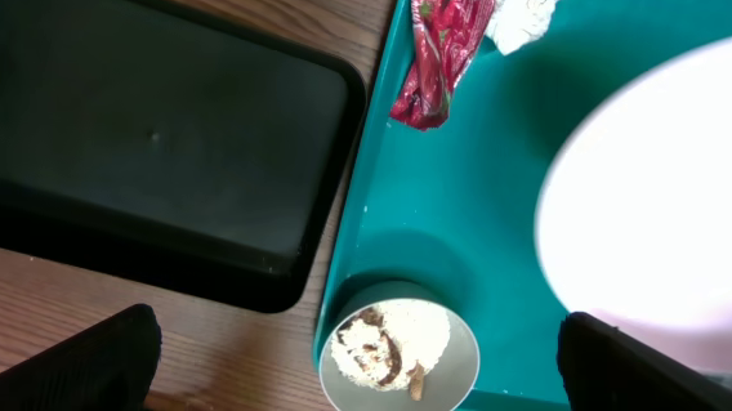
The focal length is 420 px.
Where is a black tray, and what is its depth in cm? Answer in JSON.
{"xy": [155, 126], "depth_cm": 29.6}
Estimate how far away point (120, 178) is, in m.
0.305
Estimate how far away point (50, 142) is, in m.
0.295
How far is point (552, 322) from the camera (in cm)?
36.7
